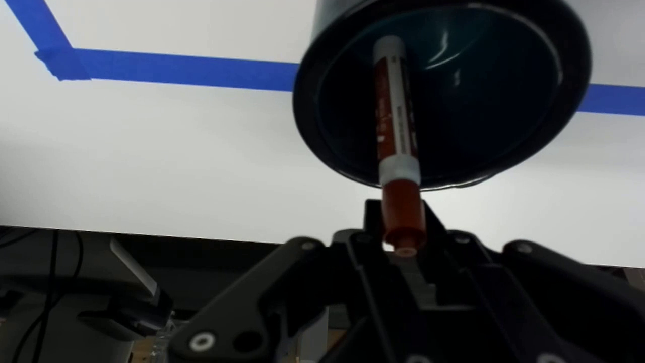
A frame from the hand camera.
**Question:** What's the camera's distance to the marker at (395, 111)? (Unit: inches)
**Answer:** 6.1 inches

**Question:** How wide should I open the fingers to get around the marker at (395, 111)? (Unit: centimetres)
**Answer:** 1.6 centimetres

